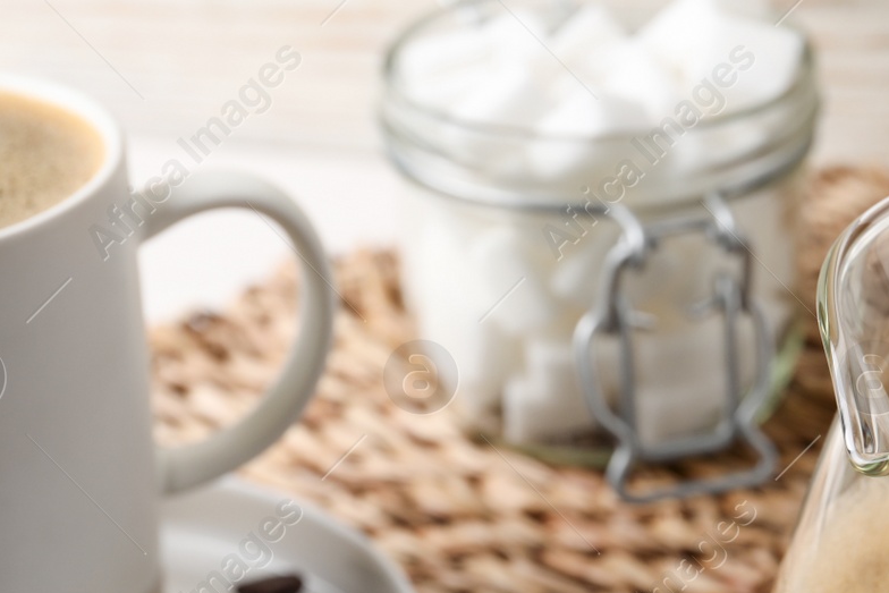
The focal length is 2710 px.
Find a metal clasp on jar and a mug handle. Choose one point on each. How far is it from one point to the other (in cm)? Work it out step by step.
Metal clasp on jar: at (635, 320), depth ≈ 48.4 cm
Mug handle: at (299, 354), depth ≈ 44.5 cm
Difference in the image plane ≈ 5.6 cm
Depth difference = 48.4 - 44.5 = 3.9 cm
Total distance = sqrt(difference in the image plane^2 + depth difference^2) = sqrt(5.6^2 + 3.9^2) = 6.8 cm
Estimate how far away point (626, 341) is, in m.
0.478
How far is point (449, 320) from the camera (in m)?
0.507
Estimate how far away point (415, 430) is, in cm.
51.4
